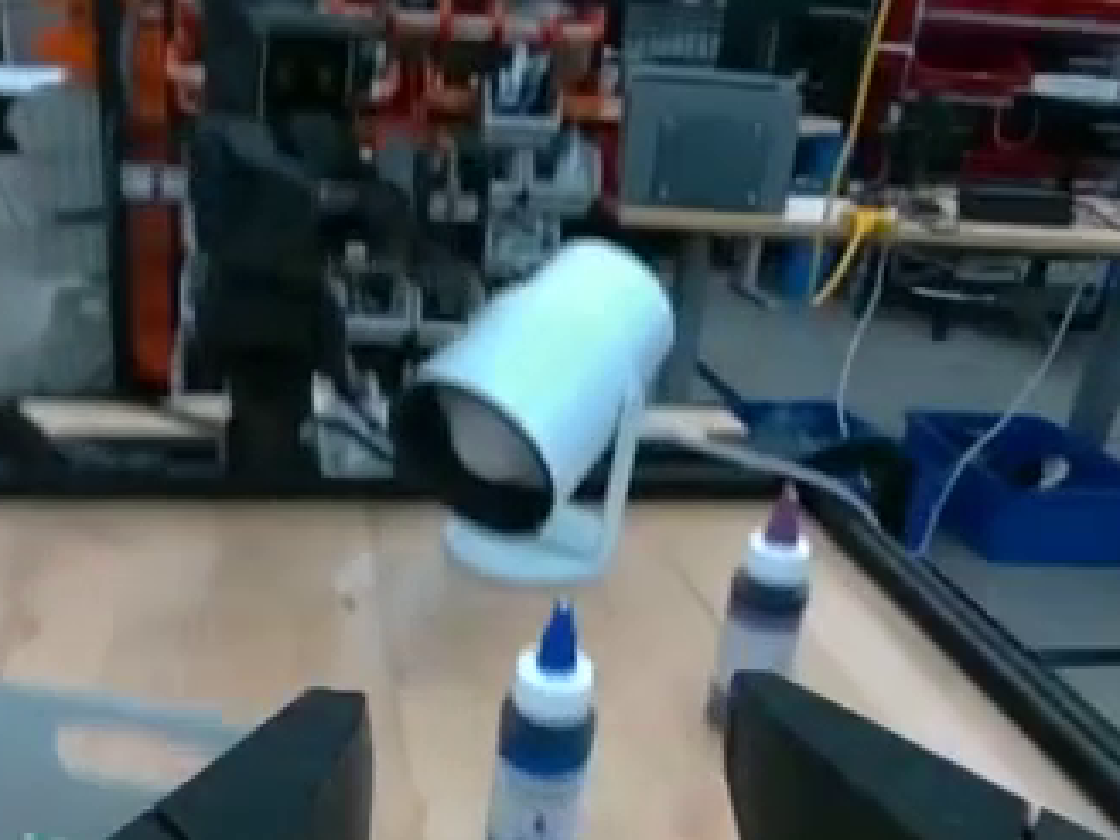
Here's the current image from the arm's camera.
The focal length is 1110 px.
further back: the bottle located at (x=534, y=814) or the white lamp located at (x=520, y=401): the white lamp
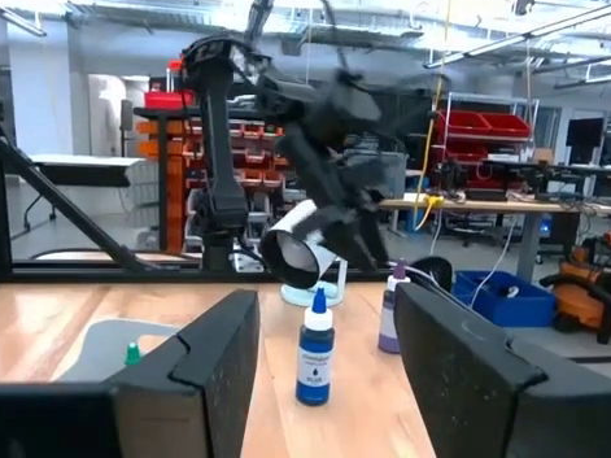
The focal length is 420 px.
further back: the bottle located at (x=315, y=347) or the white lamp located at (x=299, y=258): the white lamp
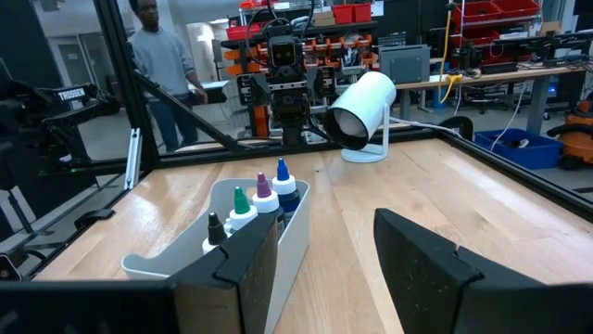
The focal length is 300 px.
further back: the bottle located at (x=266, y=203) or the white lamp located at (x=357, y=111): the white lamp
